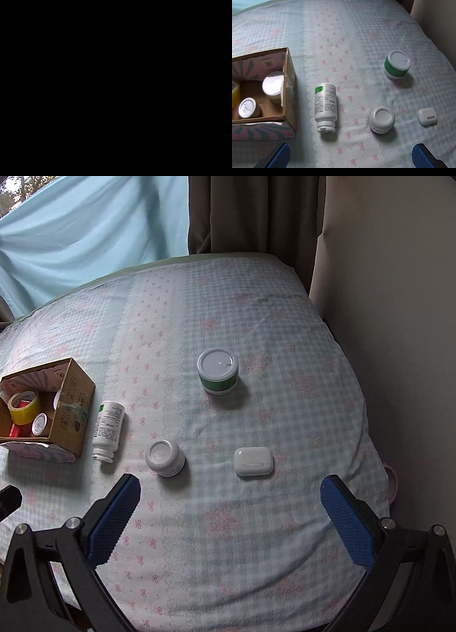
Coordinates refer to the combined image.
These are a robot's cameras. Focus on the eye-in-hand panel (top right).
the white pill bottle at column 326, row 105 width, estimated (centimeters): 4.8
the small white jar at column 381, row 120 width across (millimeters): 54
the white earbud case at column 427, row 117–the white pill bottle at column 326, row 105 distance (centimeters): 25.2
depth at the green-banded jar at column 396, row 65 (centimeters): 35.3
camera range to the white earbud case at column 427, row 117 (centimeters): 33.3
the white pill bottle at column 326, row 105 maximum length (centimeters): 11.0
